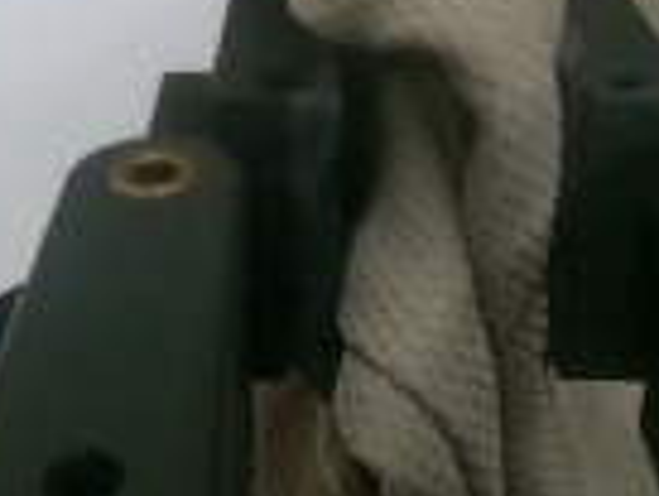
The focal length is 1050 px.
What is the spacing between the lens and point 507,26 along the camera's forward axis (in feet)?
0.27

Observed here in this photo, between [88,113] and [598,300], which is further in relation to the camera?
[88,113]

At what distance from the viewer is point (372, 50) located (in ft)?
0.29

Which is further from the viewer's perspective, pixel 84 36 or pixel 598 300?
pixel 84 36

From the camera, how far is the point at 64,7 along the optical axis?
309mm

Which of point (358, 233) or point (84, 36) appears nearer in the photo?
point (358, 233)

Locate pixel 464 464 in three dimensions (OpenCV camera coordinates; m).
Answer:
(0.011, 0.017, 0.088)

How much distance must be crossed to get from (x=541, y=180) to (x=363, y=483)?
3.0cm

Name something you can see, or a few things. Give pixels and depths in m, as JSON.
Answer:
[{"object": "cloth", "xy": [449, 26], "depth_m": 0.082}]

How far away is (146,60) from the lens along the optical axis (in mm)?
302

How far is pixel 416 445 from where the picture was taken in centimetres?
8.5

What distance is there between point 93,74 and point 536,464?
231mm

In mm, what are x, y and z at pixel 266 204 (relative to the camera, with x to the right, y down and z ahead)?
(-5, -4, 87)

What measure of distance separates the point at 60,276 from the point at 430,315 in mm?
32

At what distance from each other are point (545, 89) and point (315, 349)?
0.03 meters

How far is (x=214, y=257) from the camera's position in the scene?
7.0 cm

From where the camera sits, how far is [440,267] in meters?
0.09

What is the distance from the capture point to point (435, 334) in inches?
3.39
